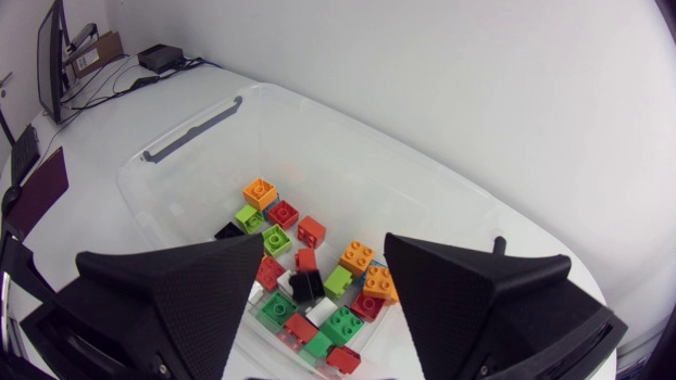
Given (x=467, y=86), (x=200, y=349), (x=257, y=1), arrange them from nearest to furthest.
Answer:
1. (x=200, y=349)
2. (x=467, y=86)
3. (x=257, y=1)

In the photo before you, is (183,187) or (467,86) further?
(467,86)

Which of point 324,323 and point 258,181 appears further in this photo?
point 258,181

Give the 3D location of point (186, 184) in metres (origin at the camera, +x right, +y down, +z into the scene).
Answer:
(-0.161, -0.004, 0.228)

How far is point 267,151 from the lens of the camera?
0.292m

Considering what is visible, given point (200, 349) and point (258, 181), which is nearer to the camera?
point (200, 349)

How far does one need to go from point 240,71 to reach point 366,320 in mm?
703

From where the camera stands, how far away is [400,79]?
16.45 inches

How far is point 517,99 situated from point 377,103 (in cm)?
27.8

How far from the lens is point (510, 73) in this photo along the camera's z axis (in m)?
0.292

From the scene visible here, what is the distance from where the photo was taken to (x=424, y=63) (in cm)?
37.2

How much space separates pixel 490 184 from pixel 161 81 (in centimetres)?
94.3

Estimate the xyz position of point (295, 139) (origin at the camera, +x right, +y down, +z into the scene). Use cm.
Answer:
(-4.6, -5.4, 25.8)

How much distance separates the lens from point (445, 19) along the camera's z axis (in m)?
0.297

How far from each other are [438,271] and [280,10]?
1.910 feet

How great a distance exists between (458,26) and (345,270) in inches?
15.51

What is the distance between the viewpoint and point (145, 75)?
0.610 metres

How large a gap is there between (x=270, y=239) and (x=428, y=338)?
0.252 metres

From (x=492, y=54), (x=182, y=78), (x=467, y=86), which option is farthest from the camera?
(x=182, y=78)

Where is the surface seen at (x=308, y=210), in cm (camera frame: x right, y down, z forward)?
(-3.8, 2.6, 31.5)

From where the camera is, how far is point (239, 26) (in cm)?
51.9

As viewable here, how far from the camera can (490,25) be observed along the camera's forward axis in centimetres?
26.1

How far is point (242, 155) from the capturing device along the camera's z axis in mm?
281
